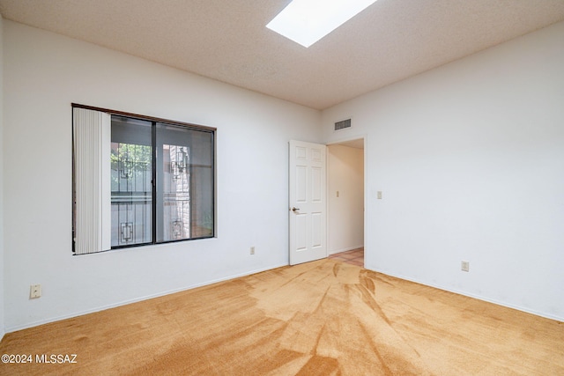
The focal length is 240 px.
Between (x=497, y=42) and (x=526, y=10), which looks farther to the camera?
(x=497, y=42)

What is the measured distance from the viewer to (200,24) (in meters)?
2.27

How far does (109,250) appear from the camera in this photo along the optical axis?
101 inches

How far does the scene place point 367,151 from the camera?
388 centimetres

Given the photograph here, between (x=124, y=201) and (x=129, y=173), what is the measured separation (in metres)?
0.32

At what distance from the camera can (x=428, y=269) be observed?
3.15 metres

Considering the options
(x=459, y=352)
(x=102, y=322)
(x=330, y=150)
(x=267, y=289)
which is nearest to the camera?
(x=459, y=352)

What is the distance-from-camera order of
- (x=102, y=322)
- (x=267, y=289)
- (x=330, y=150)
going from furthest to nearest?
1. (x=330, y=150)
2. (x=267, y=289)
3. (x=102, y=322)

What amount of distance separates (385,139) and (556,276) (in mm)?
2319

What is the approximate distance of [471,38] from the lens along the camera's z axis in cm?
248

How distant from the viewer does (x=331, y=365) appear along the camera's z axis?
5.52 feet

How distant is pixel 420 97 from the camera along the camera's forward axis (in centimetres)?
325

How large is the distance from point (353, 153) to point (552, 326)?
146 inches

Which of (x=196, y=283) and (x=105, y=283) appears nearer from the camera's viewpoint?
(x=105, y=283)

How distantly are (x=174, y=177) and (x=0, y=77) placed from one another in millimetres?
1671

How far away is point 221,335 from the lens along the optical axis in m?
2.07

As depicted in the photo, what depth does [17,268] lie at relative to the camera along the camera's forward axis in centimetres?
216

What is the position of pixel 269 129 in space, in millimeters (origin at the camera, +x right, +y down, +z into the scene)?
(-207, -956, 3916)

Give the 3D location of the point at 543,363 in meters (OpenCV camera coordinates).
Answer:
(1.86, 1.25, 1.72)

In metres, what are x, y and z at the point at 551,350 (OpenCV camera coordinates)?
(2.07, 1.25, 1.86)

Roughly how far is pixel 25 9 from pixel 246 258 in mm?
3407

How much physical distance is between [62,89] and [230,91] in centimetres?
186
